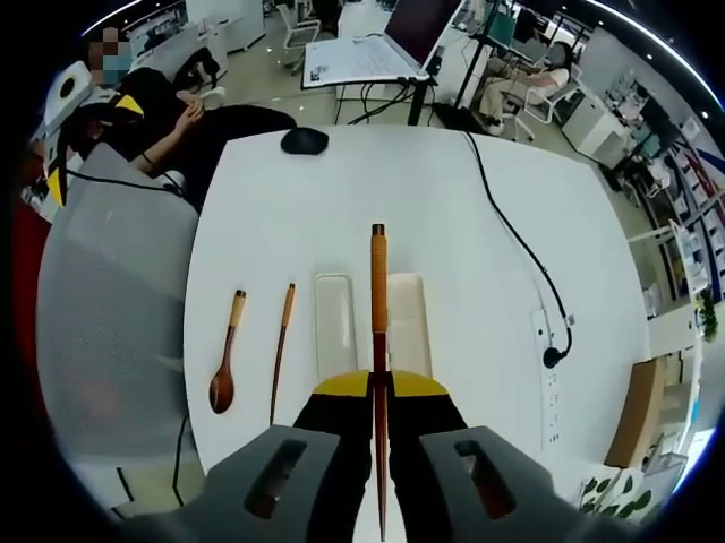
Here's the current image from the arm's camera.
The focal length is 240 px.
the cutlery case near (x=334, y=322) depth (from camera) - 0.312 meters
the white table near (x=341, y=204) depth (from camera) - 0.384 meters
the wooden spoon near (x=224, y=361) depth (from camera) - 0.266 meters
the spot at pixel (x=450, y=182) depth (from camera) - 0.427 meters
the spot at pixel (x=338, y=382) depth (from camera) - 0.095 meters
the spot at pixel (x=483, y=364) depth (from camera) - 0.306 meters
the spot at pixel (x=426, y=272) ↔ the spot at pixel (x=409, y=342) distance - 0.110 meters
